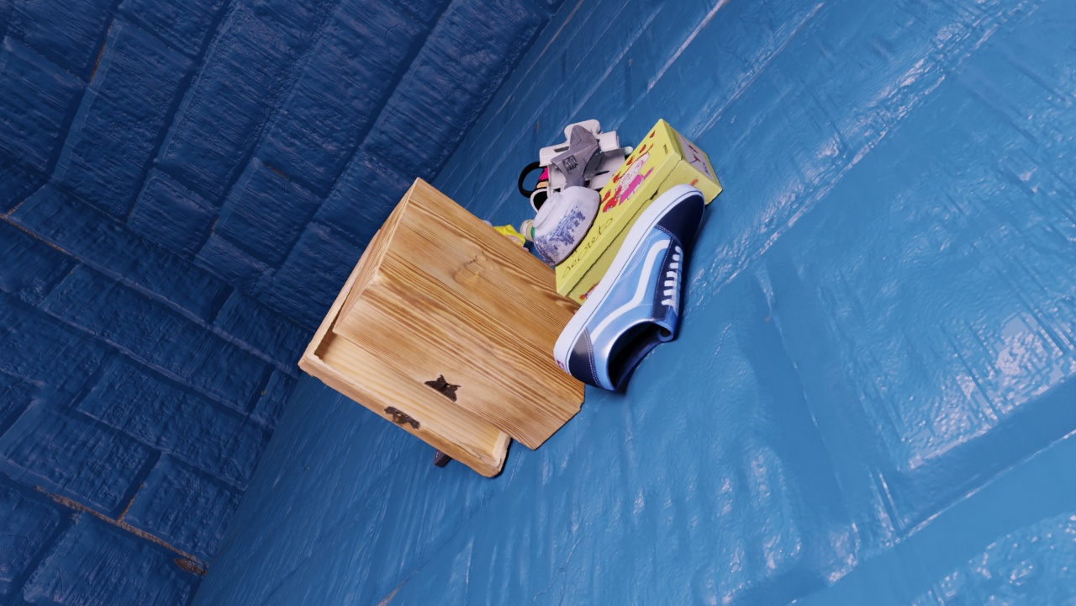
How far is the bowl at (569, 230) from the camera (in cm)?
97.7
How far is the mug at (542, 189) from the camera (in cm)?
128.1
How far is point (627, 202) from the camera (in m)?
0.896
